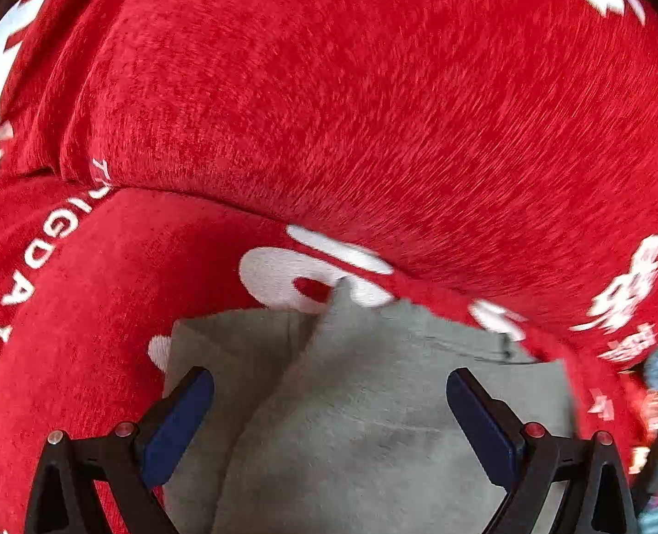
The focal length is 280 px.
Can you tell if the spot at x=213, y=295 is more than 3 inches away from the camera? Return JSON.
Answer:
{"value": true}
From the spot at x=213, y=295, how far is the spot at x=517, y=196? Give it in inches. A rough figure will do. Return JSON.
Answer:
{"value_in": 8}
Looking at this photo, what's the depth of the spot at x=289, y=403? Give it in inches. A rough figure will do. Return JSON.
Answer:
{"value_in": 5}
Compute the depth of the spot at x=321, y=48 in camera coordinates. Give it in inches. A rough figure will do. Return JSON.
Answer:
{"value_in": 4}
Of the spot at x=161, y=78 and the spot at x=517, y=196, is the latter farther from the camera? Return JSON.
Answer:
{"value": true}
